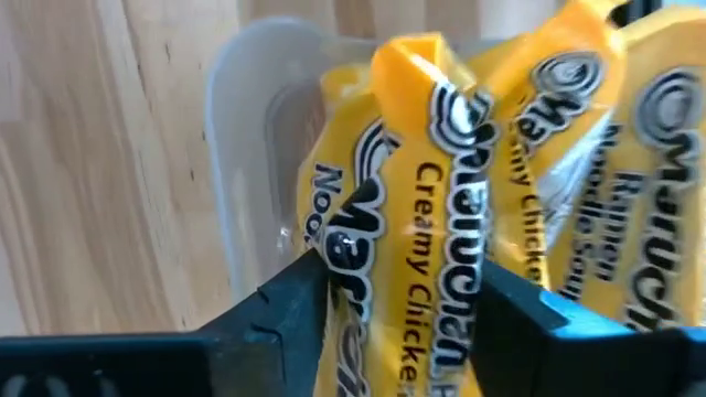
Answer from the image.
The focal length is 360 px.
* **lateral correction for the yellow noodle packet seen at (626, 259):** Right
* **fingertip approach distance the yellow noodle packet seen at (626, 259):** 6 millimetres
